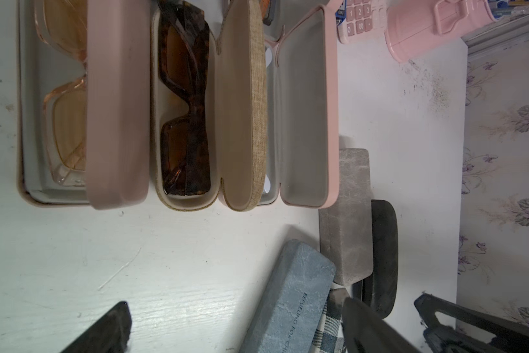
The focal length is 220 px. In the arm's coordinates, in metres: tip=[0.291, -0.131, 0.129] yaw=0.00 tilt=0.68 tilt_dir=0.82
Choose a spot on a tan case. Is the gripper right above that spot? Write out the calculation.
Tan case: pixel (242, 113)
Spot straight below the gripper: (177, 247)
Offset right in the picture ≈ 0.035 m
Offset up in the picture ≈ 0.104 m
Picture right, in the arm's axes = (cos(yaw), sin(yaw)) = (cos(0.00), sin(0.00)) = (1.000, 0.000)
Picture up, in the arm's axes = (-sin(yaw), cos(yaw)) = (0.000, 1.000)
Move = offset right * picture right + offset up * picture up = 0.035 * (1.000, 0.000) + 0.104 * (0.000, 1.000) = (0.035, 0.104) m
New position = tip + move = (0.291, -0.131) + (0.035, 0.104) = (0.326, -0.027) m
Distance to move = sqrt(0.035^2 + 0.104^2) = 0.110 m
Lined up (within 0.02 m)? 0.110 >= 0.02, so no
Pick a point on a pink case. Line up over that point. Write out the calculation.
Pink case: pixel (117, 104)
Spot straight below the gripper: (177, 247)
Offset right in the picture ≈ -0.048 m
Offset up in the picture ≈ 0.091 m
Picture right, in the arm's axes = (cos(yaw), sin(yaw)) = (cos(0.00), sin(0.00)) = (1.000, 0.000)
Picture up, in the arm's axes = (-sin(yaw), cos(yaw)) = (0.000, 1.000)
Move = offset right * picture right + offset up * picture up = -0.048 * (1.000, 0.000) + 0.091 * (0.000, 1.000) = (-0.048, 0.091) m
New position = tip + move = (0.291, -0.131) + (-0.048, 0.091) = (0.243, -0.040) m
Distance to move = sqrt((-0.048)^2 + 0.091^2) = 0.103 m
Lined up before the move (within 0.02 m)? 0.103 >= 0.02, so no
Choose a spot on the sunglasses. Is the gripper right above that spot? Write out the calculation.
Sunglasses: pixel (184, 97)
Spot straight below the gripper: (177, 247)
Offset right in the picture ≈ 0.001 m
Offset up in the picture ≈ 0.124 m
Picture right, in the arm's axes = (cos(yaw), sin(yaw)) = (cos(0.00), sin(0.00)) = (1.000, 0.000)
Picture up, in the arm's axes = (-sin(yaw), cos(yaw)) = (0.000, 1.000)
Move = offset right * picture right + offset up * picture up = 0.001 * (1.000, 0.000) + 0.124 * (0.000, 1.000) = (0.001, 0.124) m
New position = tip + move = (0.291, -0.131) + (0.001, 0.124) = (0.292, -0.007) m
Distance to move = sqrt(0.001^2 + 0.124^2) = 0.124 m
Lined up (within 0.02 m)? 0.124 >= 0.02, so no
